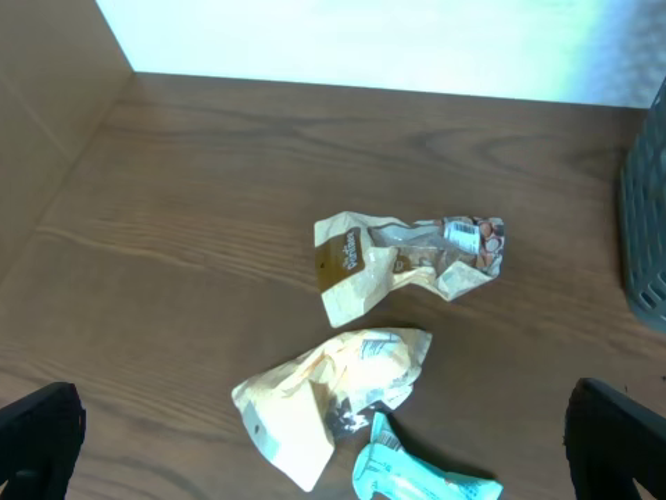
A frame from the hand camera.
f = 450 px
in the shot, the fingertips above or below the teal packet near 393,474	Above
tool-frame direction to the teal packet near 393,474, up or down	Down
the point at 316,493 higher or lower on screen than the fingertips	Lower
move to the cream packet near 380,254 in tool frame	Right: 3.6 inches, down: 5.7 inches and forward: 14.3 inches
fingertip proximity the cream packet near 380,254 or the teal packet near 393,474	The teal packet
